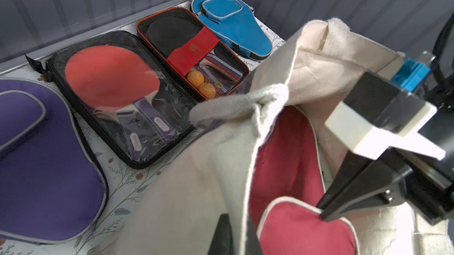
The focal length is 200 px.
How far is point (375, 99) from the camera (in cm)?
12.0
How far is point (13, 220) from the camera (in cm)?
25.9
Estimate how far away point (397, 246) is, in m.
0.213
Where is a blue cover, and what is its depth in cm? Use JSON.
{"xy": [226, 14], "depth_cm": 59.1}
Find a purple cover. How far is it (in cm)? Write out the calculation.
Pixel: (43, 181)
Edge pixels: (27, 80), (27, 241)
Size in pixels = 241 - 80 = 161 px
True size: about 23.9 cm
Distance from the camera = focal length * true size / size in pixels = 200 * 23.9 / 161 = 29.7 cm
